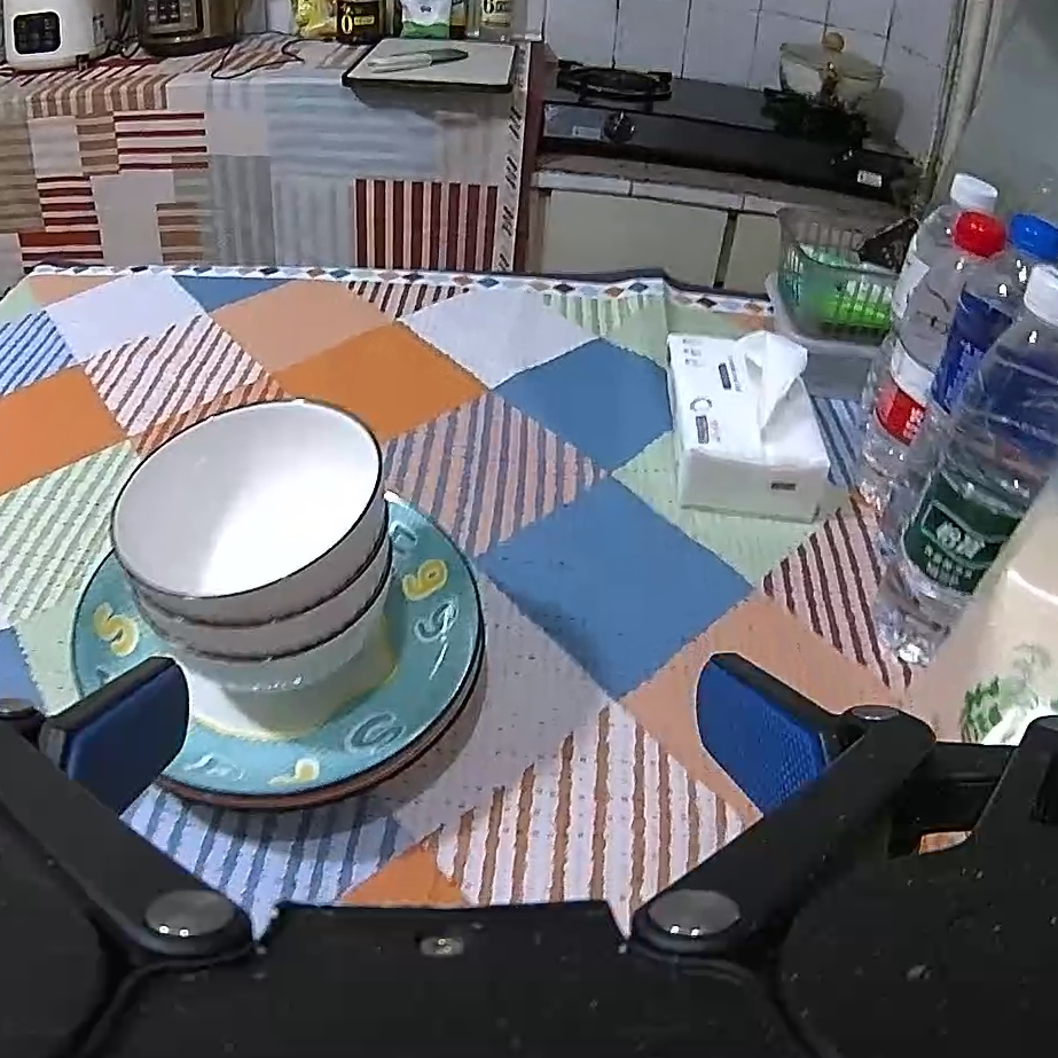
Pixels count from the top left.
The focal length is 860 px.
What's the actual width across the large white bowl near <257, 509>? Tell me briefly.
Around 0.112 metres across.
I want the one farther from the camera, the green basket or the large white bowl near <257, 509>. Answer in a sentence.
My answer is the green basket.
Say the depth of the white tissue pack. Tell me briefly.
Estimated at 0.505 metres.
